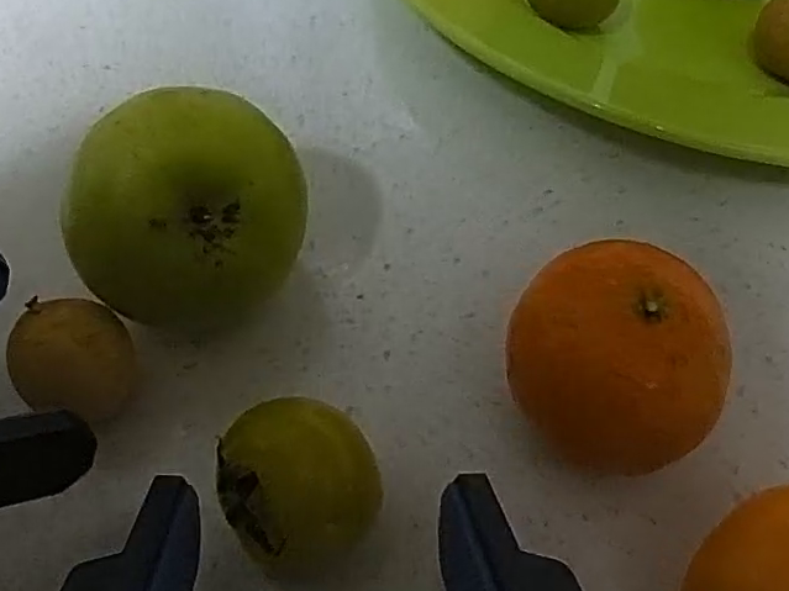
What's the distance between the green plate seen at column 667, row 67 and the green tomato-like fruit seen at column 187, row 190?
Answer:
The straight-line distance between the green plate seen at column 667, row 67 and the green tomato-like fruit seen at column 187, row 190 is 143 millimetres.
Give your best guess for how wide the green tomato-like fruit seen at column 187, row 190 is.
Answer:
A grasp on the green tomato-like fruit seen at column 187, row 190 requires a jaw opening of about 47 millimetres.
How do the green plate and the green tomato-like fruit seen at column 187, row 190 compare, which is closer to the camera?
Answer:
The green plate and the green tomato-like fruit seen at column 187, row 190 differ in depth, and the closer of them is the green tomato-like fruit.
